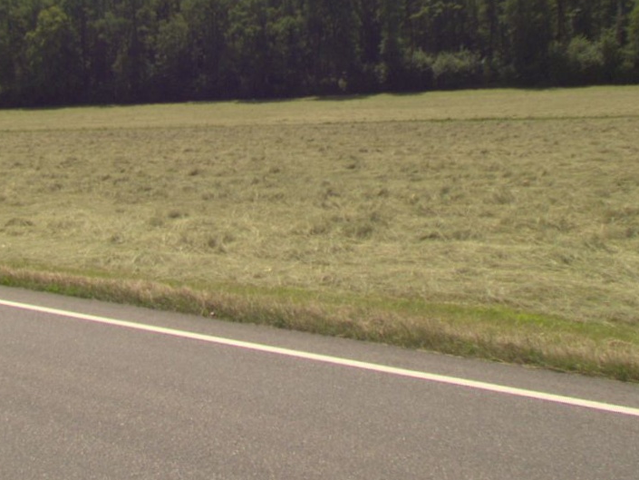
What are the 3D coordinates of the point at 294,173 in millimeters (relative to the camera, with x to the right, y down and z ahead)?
(-1026, -2434, 34642)

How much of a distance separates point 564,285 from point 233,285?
14.7ft

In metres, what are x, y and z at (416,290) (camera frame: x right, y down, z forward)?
(1.20, 0.61, 12.13)

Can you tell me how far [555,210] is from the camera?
20582 millimetres

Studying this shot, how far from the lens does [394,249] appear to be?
52.7 ft

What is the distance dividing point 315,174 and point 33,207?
11598 mm

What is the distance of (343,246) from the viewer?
52.9 feet

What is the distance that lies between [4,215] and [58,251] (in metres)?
9.06

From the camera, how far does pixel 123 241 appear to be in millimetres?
17991

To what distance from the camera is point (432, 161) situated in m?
40.3

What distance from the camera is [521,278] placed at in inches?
508

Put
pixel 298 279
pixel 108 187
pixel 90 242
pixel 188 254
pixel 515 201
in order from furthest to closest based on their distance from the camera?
pixel 108 187, pixel 515 201, pixel 90 242, pixel 188 254, pixel 298 279

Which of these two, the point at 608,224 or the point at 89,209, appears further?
the point at 89,209

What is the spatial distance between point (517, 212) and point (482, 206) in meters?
1.70

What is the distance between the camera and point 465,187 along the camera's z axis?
26.5 metres

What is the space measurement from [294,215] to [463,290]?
10341 mm

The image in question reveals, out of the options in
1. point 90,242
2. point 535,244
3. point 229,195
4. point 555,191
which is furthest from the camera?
point 229,195

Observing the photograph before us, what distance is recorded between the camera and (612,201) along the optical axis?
22.2 m

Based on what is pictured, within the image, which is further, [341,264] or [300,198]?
[300,198]

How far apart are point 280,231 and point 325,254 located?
306cm

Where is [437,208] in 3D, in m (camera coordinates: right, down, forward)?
(2.73, -0.77, 22.27)

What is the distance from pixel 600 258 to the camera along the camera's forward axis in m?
13.7

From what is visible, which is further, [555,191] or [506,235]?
[555,191]
